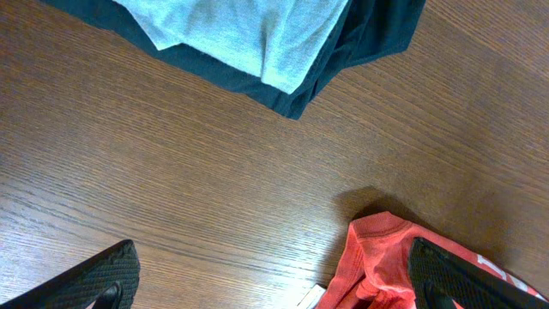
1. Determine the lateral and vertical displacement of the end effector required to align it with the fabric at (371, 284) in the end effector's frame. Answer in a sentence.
It's 8.7 centimeters to the right and 14.5 centimeters down.
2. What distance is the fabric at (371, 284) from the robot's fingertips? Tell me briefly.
Roughly 19.9 centimeters.
